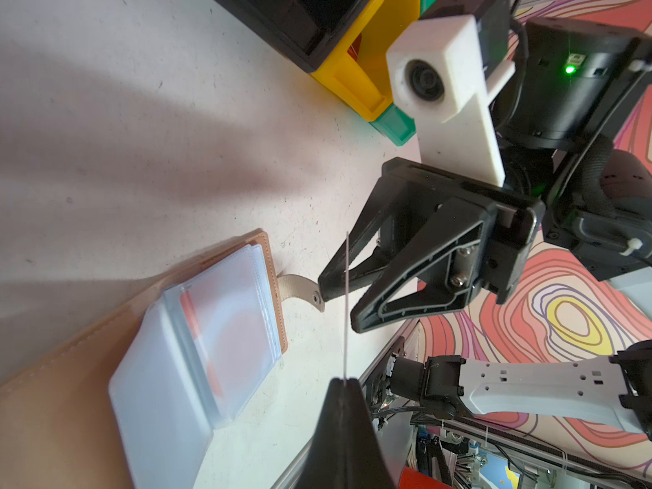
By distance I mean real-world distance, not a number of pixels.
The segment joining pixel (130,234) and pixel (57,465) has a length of 9 cm.
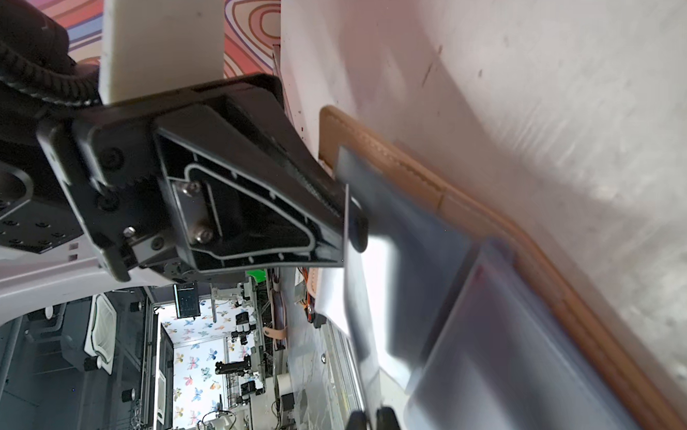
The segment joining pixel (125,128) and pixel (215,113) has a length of 3 cm.
